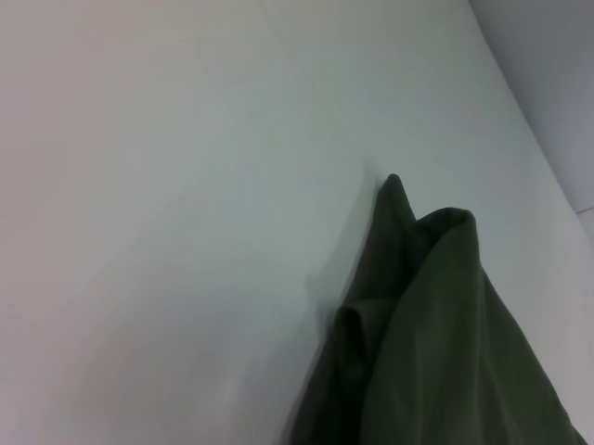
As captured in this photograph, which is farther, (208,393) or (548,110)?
(548,110)

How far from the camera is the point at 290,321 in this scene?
0.748 ft

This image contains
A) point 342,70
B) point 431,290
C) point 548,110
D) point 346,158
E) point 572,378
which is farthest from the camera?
point 548,110

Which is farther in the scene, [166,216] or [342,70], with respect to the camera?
[342,70]

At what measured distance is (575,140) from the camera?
2.888 ft

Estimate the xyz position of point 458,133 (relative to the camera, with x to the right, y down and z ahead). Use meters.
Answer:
(0.158, -0.087, 0.536)

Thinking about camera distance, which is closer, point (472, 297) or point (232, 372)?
point (232, 372)

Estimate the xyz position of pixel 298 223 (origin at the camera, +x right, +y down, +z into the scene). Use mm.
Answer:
(4, -1, 259)

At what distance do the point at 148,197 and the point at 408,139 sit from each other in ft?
0.899

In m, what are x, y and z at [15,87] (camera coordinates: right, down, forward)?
(-0.079, -0.040, 0.163)

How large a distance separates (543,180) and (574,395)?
36.1cm

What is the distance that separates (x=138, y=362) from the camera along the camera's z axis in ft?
0.536

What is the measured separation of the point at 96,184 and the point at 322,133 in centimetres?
16.1

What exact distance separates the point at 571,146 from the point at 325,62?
681mm

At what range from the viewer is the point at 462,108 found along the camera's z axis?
0.581m

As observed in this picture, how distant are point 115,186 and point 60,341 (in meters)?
0.054

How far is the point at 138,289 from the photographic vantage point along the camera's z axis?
0.173 metres

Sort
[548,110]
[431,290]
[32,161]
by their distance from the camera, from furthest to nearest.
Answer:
[548,110], [431,290], [32,161]

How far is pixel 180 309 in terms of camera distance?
18.3cm

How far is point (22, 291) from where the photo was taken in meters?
0.143

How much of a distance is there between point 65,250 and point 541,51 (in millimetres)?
831

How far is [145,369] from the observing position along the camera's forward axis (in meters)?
0.164

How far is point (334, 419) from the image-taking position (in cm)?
21.5
